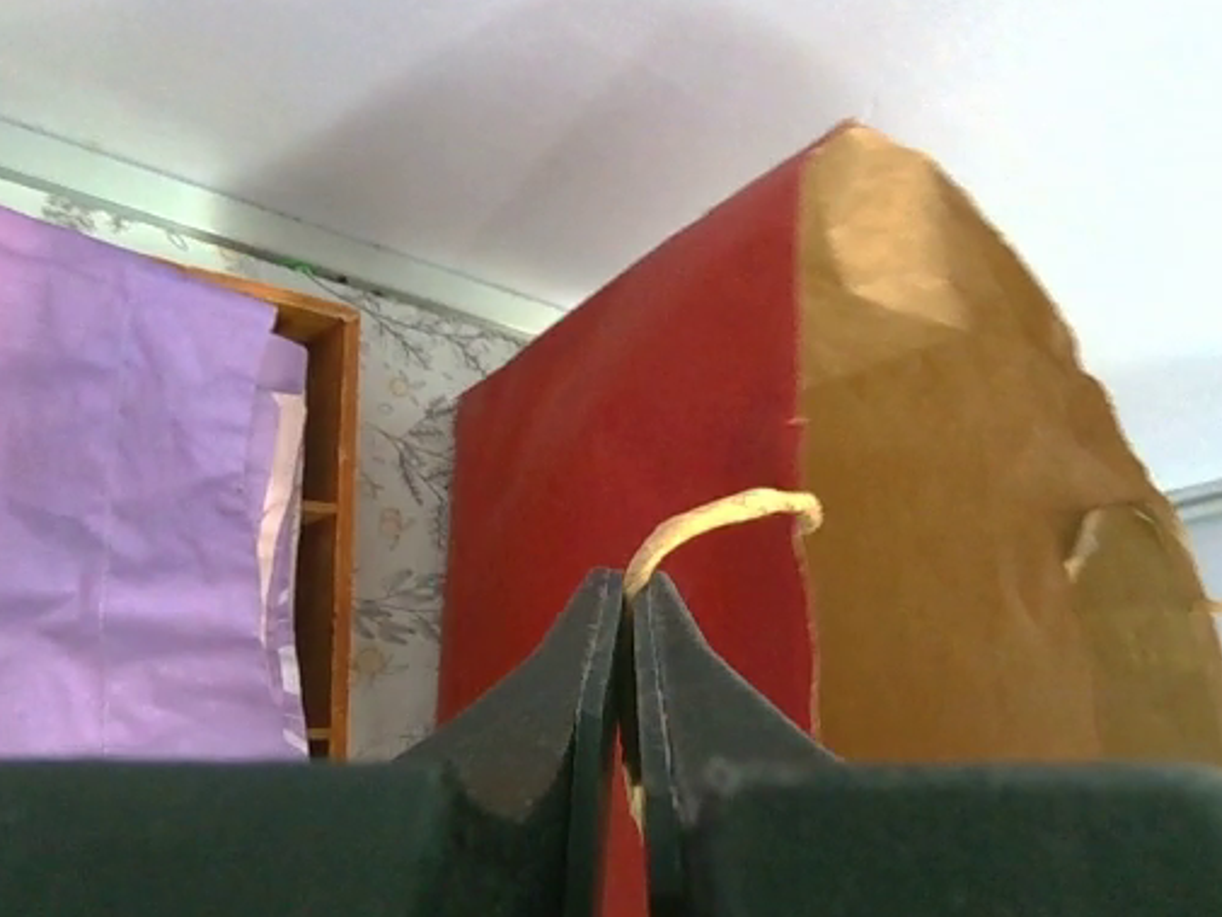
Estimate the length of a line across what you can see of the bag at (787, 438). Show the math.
Real span ≈ 28.0 cm
Edge pixels: (459, 418), (1137, 460)
Span in the image = √((1137 - 459)² + (460 - 418)²) = 679 px
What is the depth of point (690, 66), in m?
0.357
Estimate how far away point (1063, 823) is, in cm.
3.3
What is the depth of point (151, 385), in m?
0.309
